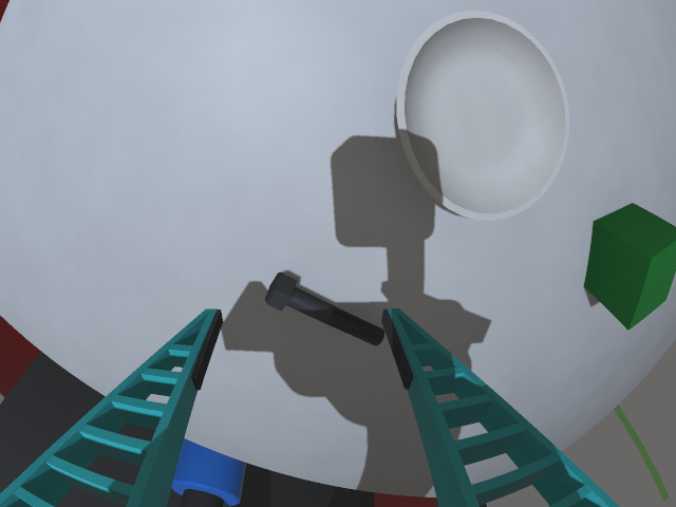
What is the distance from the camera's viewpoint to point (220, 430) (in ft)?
0.663

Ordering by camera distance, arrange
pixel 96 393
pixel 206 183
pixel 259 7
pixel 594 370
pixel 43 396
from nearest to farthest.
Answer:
pixel 259 7 < pixel 206 183 < pixel 594 370 < pixel 43 396 < pixel 96 393

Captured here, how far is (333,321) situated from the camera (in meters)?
0.138

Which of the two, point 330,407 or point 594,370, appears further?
point 594,370

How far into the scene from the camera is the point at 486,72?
0.328ft

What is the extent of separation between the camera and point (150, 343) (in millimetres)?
155

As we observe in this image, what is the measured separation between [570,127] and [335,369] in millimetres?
192

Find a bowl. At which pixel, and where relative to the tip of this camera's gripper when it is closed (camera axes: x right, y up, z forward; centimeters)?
[482,115], offset (7.5, 7.9, 1.0)

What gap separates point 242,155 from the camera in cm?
11.3

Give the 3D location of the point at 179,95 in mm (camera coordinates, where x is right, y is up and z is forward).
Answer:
(-63, 66, 98)

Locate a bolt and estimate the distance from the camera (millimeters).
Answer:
[320, 310], 136 millimeters

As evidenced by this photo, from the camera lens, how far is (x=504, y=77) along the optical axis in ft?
0.331

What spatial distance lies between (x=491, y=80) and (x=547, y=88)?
1.10 inches

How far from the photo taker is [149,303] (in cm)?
14.2

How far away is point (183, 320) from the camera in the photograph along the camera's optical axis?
0.486 ft

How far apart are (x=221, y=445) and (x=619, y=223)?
34.7 centimetres

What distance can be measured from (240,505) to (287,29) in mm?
666

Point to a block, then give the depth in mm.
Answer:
[623,262], 119 mm

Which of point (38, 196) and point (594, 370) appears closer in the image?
point (38, 196)

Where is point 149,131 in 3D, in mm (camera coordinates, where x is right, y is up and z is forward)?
(-80, 53, 103)
